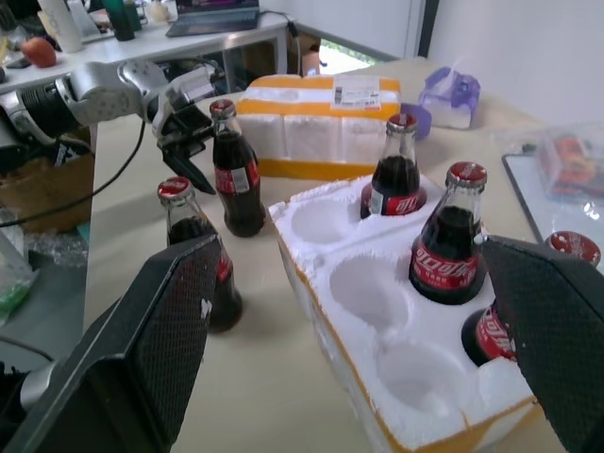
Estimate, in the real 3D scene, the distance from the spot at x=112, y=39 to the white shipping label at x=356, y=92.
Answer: 122.8 centimetres
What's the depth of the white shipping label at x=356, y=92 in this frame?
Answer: 55.7 centimetres
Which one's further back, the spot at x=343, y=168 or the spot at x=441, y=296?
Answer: the spot at x=343, y=168
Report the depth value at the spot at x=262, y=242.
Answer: 47.4 centimetres
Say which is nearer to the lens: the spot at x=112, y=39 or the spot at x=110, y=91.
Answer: the spot at x=110, y=91
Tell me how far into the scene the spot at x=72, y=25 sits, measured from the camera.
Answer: 125.7 centimetres
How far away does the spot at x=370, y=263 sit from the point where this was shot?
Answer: 32.5 centimetres
